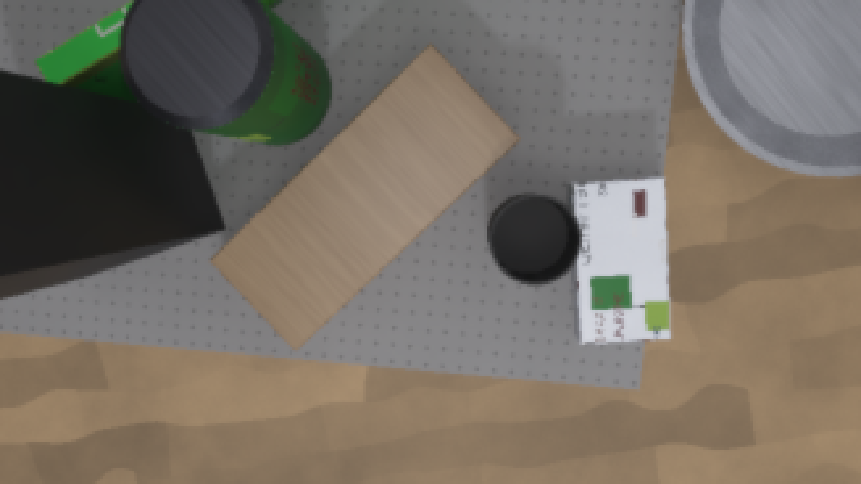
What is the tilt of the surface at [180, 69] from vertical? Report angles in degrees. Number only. 90
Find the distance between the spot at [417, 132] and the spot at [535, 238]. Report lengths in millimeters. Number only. 76
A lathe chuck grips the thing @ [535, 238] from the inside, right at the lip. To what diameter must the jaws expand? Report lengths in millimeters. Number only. 37
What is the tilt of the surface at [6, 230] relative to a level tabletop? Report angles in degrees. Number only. 90
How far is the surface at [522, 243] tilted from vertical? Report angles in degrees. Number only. 90
